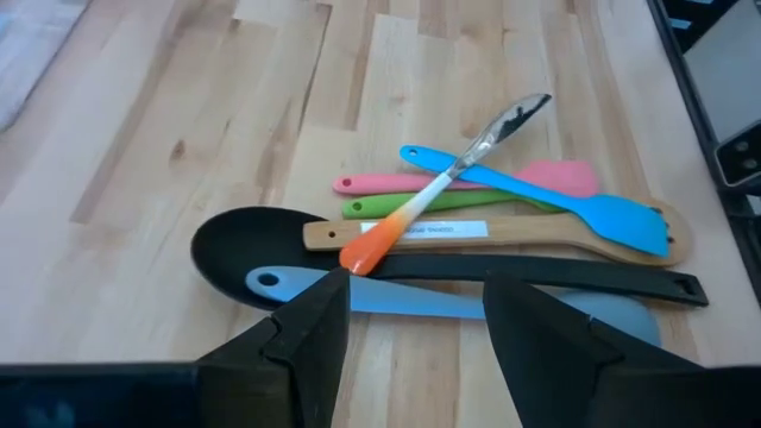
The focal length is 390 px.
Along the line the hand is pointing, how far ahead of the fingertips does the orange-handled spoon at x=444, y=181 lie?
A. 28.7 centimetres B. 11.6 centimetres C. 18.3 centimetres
C
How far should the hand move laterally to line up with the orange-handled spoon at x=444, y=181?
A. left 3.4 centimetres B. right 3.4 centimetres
B
